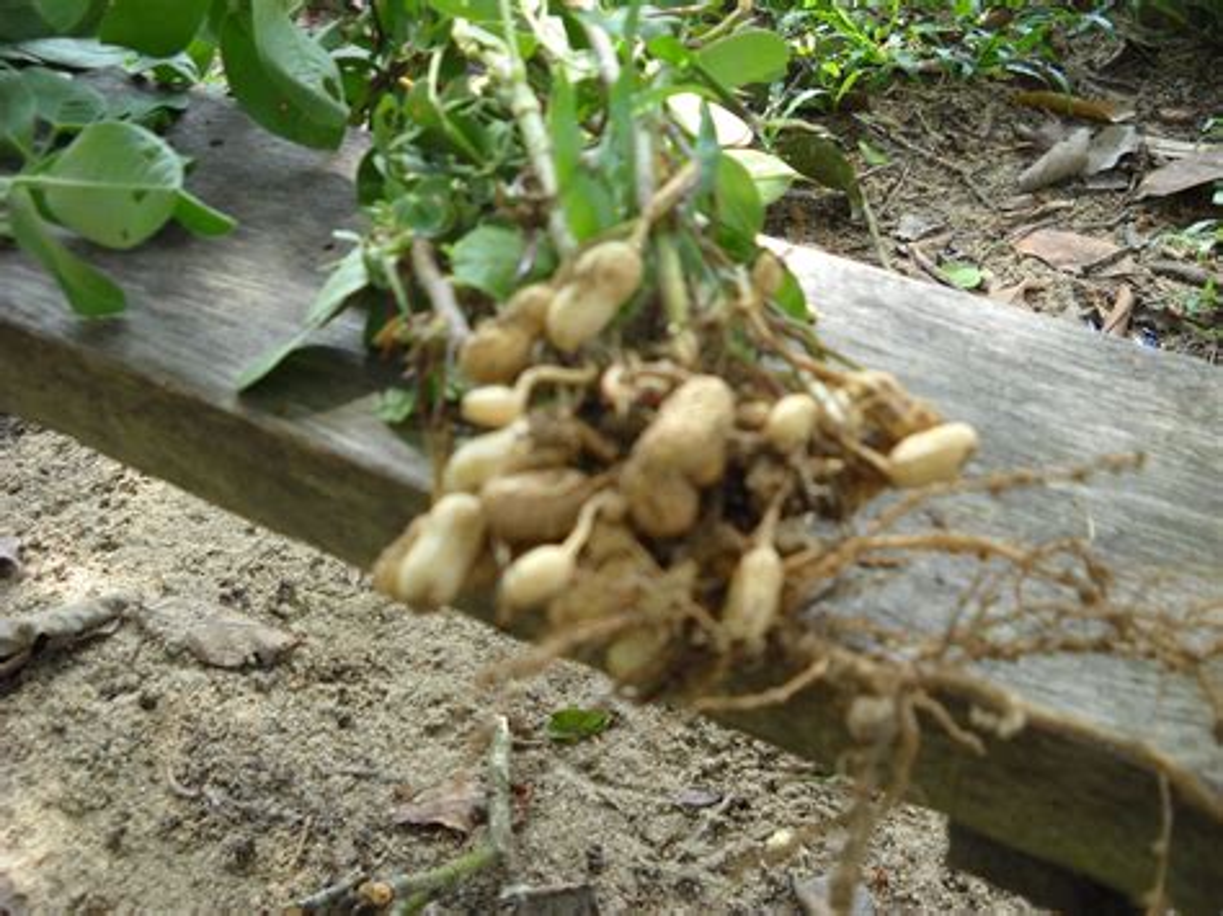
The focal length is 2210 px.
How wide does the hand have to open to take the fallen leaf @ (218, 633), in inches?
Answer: I'd say 1.0 inches.
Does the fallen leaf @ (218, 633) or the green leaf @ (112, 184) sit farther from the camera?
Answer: The fallen leaf sits farther back.
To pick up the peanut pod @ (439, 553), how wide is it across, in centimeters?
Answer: The peanut pod @ (439, 553): about 1.5 centimeters.
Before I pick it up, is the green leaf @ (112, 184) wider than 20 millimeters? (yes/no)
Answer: yes
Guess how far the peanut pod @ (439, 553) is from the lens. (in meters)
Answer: Roughly 0.549 meters from the viewpoint.
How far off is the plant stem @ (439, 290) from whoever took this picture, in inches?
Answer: It's about 24.8 inches away.
